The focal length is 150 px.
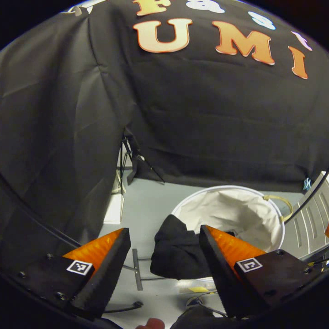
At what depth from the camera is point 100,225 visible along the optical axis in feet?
2.872

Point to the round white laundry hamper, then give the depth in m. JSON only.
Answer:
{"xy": [236, 212], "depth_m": 0.544}

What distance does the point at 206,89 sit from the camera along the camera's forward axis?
0.654 metres

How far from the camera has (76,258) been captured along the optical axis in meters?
0.072

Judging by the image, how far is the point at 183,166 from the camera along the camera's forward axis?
1034 mm

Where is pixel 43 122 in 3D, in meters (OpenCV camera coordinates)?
(-0.521, -0.211, 0.445)

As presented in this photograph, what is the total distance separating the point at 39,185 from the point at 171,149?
811mm

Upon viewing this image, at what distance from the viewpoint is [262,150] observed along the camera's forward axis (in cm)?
80.9

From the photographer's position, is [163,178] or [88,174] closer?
[88,174]

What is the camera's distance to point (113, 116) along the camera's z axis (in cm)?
80.9

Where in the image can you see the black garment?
(177, 251)

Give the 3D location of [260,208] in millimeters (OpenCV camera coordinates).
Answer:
(351, 183, 428)

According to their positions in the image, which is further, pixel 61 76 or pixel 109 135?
pixel 109 135

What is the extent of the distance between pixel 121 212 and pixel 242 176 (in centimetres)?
93.2

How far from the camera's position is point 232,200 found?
0.500 meters

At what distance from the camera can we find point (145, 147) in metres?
1.004

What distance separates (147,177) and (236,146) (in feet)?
2.301

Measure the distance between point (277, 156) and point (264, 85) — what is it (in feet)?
1.823

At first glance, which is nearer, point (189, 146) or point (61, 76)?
point (61, 76)
